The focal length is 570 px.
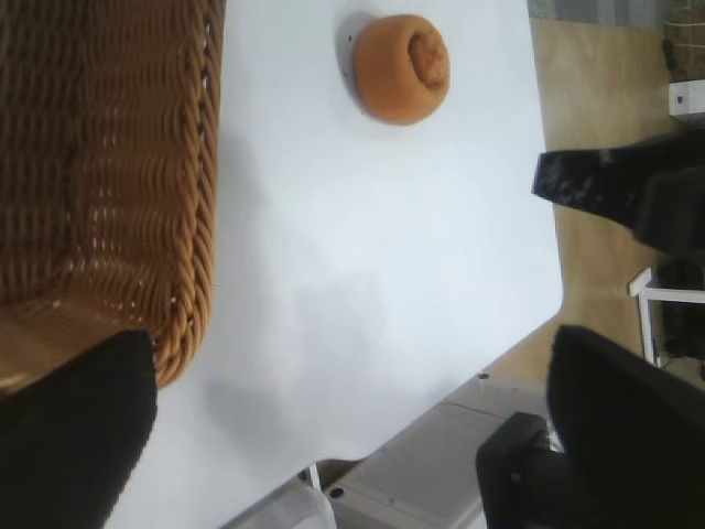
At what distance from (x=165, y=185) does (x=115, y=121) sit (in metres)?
0.05

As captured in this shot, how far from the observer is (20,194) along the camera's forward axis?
9.94 inches

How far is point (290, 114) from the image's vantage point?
38.7 centimetres

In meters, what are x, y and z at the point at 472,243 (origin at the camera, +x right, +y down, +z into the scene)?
(0.108, -0.007, 0.548)

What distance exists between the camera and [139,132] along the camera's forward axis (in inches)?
9.89

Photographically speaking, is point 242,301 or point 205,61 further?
point 242,301

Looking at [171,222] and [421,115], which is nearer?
[171,222]

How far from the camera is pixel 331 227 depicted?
415mm

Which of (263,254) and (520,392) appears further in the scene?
(520,392)

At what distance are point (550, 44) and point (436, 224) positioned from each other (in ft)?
6.66

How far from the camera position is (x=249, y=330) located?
0.36 meters

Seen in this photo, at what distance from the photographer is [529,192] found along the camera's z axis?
62.9cm

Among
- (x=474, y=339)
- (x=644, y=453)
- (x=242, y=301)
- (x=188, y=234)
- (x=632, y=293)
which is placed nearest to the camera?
(x=644, y=453)

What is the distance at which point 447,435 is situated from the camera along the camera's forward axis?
4.836 ft

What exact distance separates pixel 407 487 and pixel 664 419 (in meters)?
1.31

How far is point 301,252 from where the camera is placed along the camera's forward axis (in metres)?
0.40

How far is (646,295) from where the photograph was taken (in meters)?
3.16

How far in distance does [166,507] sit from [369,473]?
111.4cm

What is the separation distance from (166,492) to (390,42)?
1.064 feet

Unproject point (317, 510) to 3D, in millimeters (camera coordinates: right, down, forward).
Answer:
(-48, 303, 665)

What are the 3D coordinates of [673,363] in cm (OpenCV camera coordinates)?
(187.1, 67.4, 341.4)

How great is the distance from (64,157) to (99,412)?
0.20 metres

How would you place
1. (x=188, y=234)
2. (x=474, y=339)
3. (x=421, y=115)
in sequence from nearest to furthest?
(x=188, y=234)
(x=421, y=115)
(x=474, y=339)
